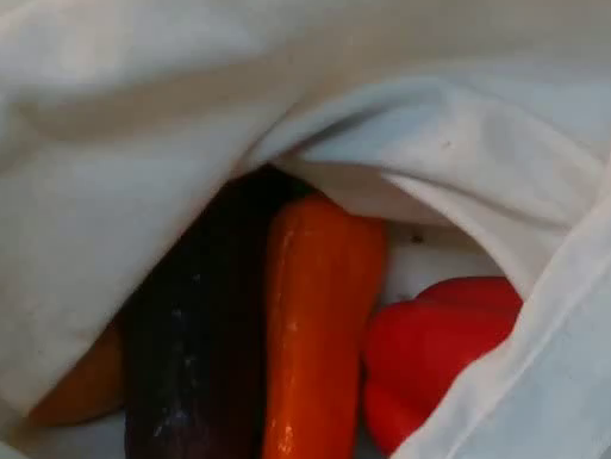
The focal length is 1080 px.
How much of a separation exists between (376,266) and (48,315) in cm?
10.0

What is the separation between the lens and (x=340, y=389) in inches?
12.07

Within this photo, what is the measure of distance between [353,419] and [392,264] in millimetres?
63

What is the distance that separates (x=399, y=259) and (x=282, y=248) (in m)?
0.039

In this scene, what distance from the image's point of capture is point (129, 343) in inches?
12.68

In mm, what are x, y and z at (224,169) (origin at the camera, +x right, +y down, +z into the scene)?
(-22, -16, 303)

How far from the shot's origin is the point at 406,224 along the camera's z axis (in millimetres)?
354

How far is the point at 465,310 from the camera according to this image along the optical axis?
1.007 feet

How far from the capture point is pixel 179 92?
280 mm

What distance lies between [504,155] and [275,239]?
8.2 cm

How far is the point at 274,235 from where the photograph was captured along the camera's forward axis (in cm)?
34.4

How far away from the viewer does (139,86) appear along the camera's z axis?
26.9cm

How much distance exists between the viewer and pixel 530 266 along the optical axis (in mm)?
297

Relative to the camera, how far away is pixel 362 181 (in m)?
0.329

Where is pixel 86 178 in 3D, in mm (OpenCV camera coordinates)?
(-56, -13, 289)

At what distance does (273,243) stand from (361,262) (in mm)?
29

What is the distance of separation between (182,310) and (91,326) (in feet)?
0.085

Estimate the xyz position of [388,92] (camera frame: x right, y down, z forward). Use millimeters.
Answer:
(23, -38, 303)
